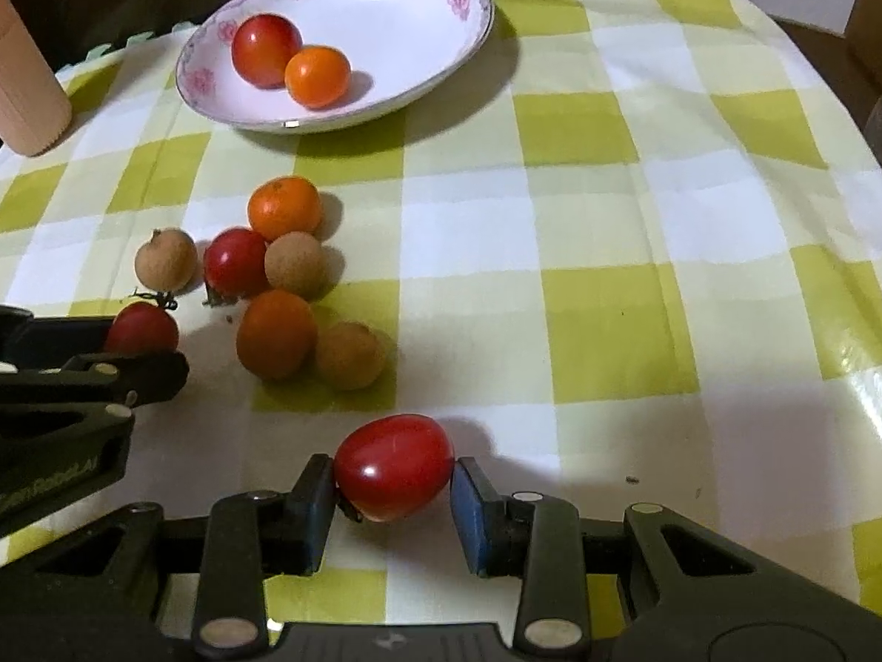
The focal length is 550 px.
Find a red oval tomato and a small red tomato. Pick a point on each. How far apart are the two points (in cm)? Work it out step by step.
Red oval tomato: pixel (235, 259), depth ~ 22.2 cm
Small red tomato: pixel (395, 463), depth ~ 13.8 cm
Gap across the image ~ 9.3 cm
Depth gap = 22.2 - 13.8 = 8.4 cm
Total distance = sqrt(gap across the image**2 + depth gap**2) = sqrt(9.3**2 + 8.4**2) = 12.5 cm
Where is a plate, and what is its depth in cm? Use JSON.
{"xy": [407, 18], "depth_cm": 30.6}
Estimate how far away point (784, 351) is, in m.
0.177
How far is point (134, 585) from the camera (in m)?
0.066
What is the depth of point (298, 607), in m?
0.171
